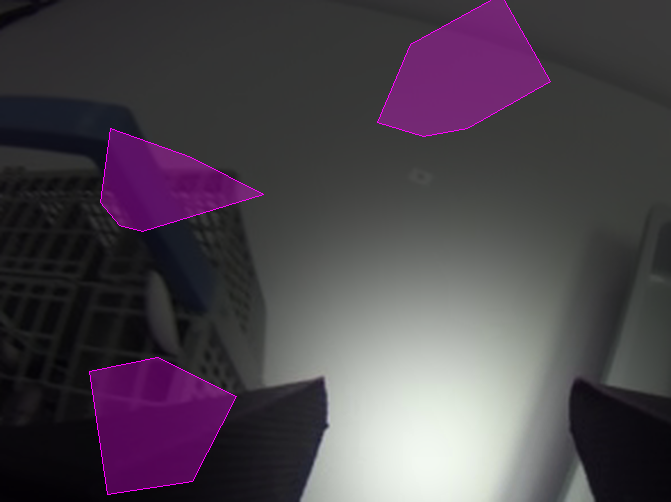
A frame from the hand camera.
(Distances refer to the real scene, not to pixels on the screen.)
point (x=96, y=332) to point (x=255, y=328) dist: 11 centimeters
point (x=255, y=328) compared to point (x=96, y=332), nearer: point (x=96, y=332)
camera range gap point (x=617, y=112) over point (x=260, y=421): 40 centimeters
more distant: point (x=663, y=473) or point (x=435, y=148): point (x=435, y=148)
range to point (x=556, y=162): 43 centimeters
